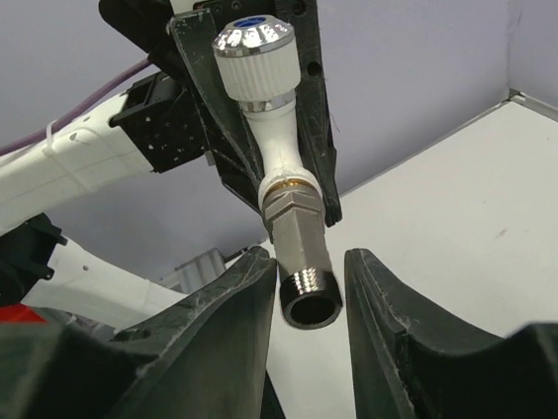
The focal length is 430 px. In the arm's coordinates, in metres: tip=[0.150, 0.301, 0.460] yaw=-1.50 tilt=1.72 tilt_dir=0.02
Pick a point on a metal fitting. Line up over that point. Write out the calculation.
Metal fitting: pixel (292, 208)
Going straight down, the gripper lands at: (309, 253)
Offset right in the picture: about -0.006 m
Offset up in the picture: about 0.023 m
Picture right, in the arm's axes = (cos(yaw), sin(yaw)) = (cos(-1.50), sin(-1.50)) = (0.071, -0.997)
Picture up, in the arm's axes = (-sin(yaw), cos(yaw)) = (0.997, 0.071)
Move = offset right * picture right + offset up * picture up = -0.006 * (0.071, -0.997) + 0.023 * (0.997, 0.071) = (0.023, 0.008) m
Goal = tip + move = (0.150, 0.301) + (0.023, 0.008) = (0.173, 0.309) m
Length of the move = sqrt(0.023^2 + 0.008^2) = 0.024 m
Lined up already (within 0.02 m)? 0.024 >= 0.02, so no
